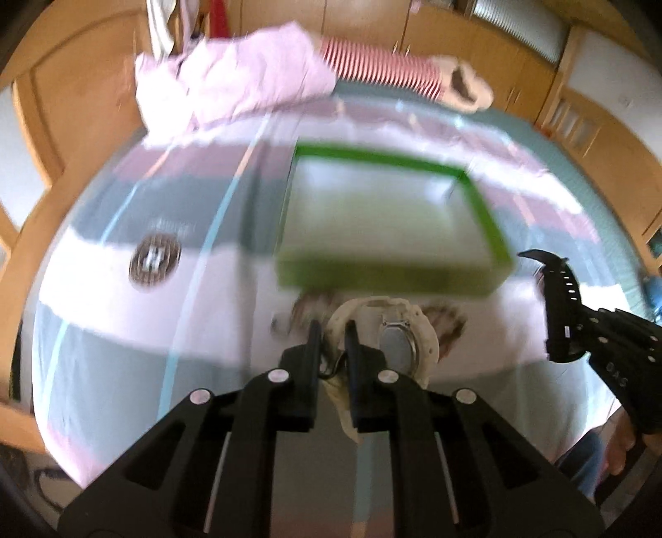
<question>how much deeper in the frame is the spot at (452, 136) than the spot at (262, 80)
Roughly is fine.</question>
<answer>11 centimeters</answer>
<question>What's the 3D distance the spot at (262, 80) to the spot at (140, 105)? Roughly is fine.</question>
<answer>31 centimeters</answer>
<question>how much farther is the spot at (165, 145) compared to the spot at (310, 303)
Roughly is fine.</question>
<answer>17 centimeters</answer>
